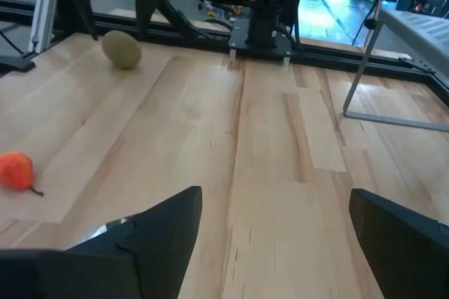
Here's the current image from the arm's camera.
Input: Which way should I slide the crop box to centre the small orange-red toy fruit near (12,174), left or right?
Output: left
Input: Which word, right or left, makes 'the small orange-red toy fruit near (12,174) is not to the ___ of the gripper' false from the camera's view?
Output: left
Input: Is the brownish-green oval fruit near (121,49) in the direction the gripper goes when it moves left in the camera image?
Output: yes
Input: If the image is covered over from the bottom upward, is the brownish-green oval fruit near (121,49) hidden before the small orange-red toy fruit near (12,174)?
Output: no
